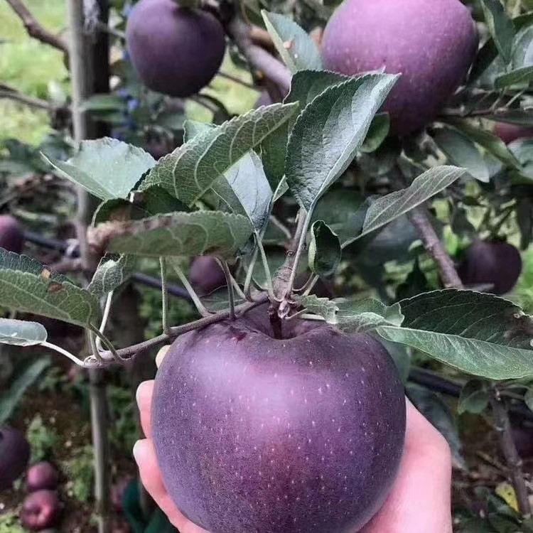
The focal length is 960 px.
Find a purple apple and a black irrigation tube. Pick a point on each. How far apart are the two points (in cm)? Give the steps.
Purple apple: at (491, 266), depth: about 110.5 cm
Black irrigation tube: at (75, 254), depth: about 119.6 cm
Difference in the image plane: about 49.9 cm
Depth difference = 119.6 - 110.5 = 9.1 cm
Straight-line distance = sqrt(difference in the image plane^2 + depth difference^2) = sqrt(49.9^2 + 9.1^2) = 50.7 cm
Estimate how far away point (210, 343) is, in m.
0.612
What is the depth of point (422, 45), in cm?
74.5
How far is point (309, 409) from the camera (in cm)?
58.1
